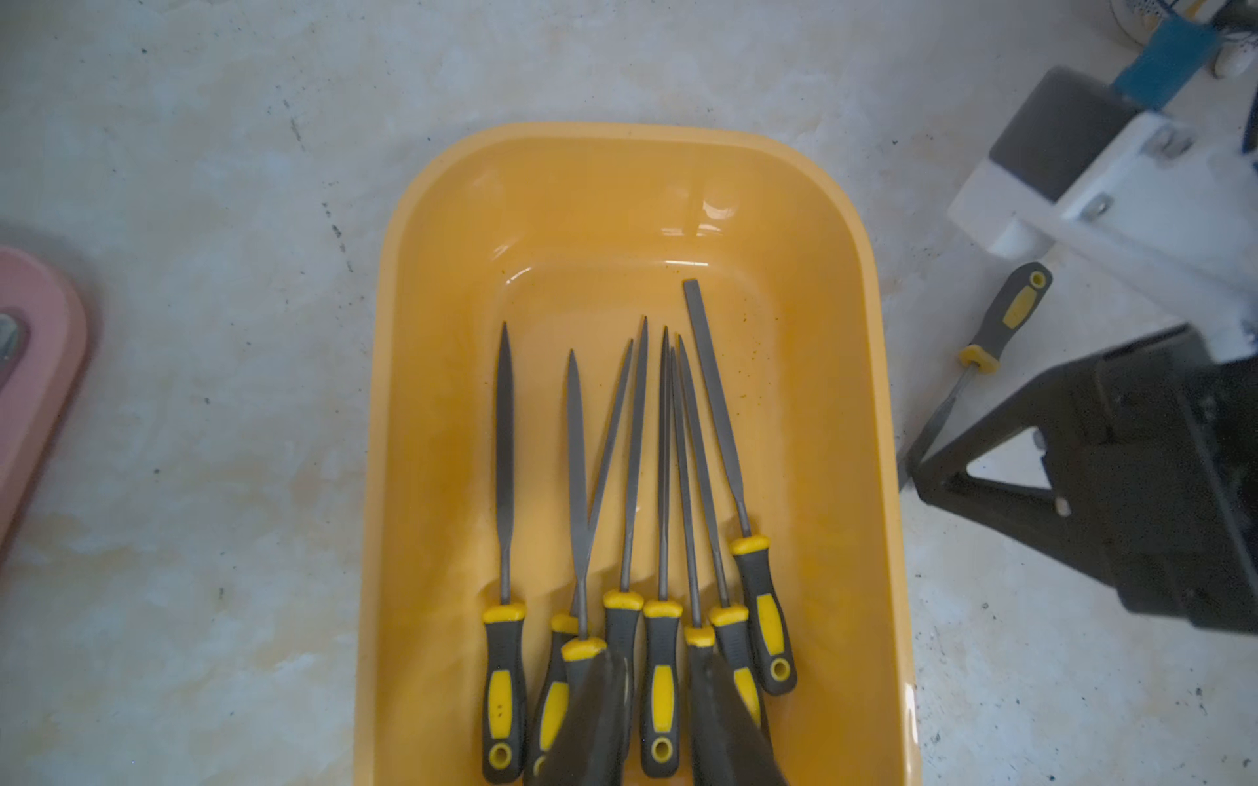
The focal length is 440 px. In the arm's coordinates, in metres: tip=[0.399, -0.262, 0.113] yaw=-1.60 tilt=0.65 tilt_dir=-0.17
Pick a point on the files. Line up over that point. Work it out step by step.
Files: at (663, 475)
Going straight down, the gripper lands at: (618, 579)
Error right in the image ≈ 0.020 m
Error up in the image ≈ 0.041 m
Image right, in the arm's axes = (cos(yaw), sin(yaw)) = (cos(-1.60), sin(-1.60)) = (-0.029, -1.000)
Image up, in the arm's axes = (-sin(yaw), cos(yaw)) = (1.000, -0.029)
Move = error right · image right + error up · image up = 0.020 · (-0.029, -1.000) + 0.041 · (1.000, -0.029) = (0.040, -0.021) m
Goal = tip + move = (0.399, -0.262) + (0.040, -0.021) = (0.439, -0.283) m
Length of the move = √(0.040² + (-0.021)²) = 0.045 m
Lined up before the move (within 0.02 m)? 0.045 ≥ 0.02, so no
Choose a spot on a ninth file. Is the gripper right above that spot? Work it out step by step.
Ninth file: at (1006, 313)
Going straight down, the gripper lands at: (618, 579)
Error right in the image ≈ 0.190 m
Error up in the image ≈ 0.114 m
Image right, in the arm's axes = (cos(yaw), sin(yaw)) = (cos(-1.60), sin(-1.60)) = (-0.029, -1.000)
Image up, in the arm's axes = (-sin(yaw), cos(yaw)) = (1.000, -0.029)
Move = error right · image right + error up · image up = 0.190 · (-0.029, -1.000) + 0.114 · (1.000, -0.029) = (0.108, -0.193) m
Goal = tip + move = (0.399, -0.262) + (0.108, -0.193) = (0.507, -0.455) m
Length of the move = √(0.108² + (-0.193)²) = 0.221 m
Lined up (within 0.02 m)? 0.221 ≥ 0.02, so no
